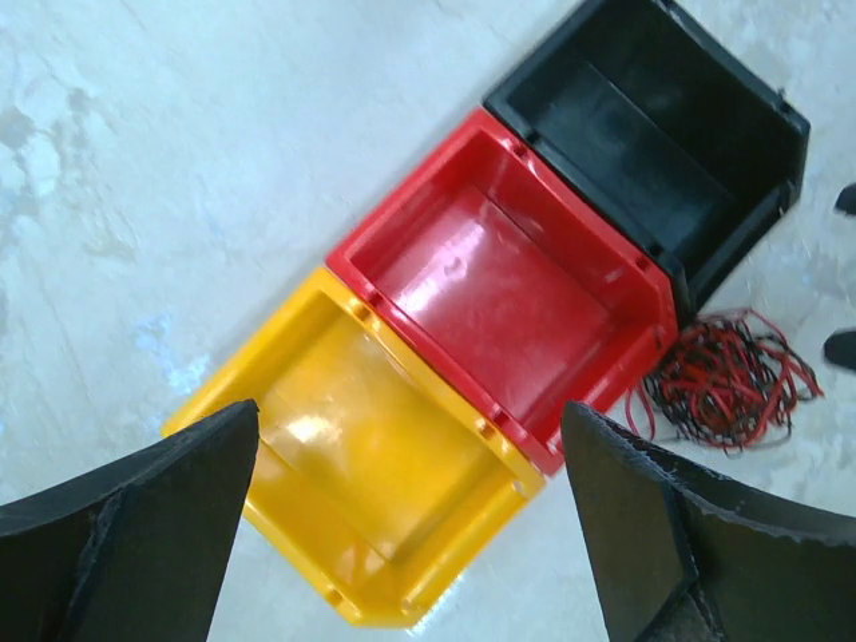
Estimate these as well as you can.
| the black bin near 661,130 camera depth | 36.2 cm |
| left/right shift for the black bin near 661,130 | right 16.7 cm |
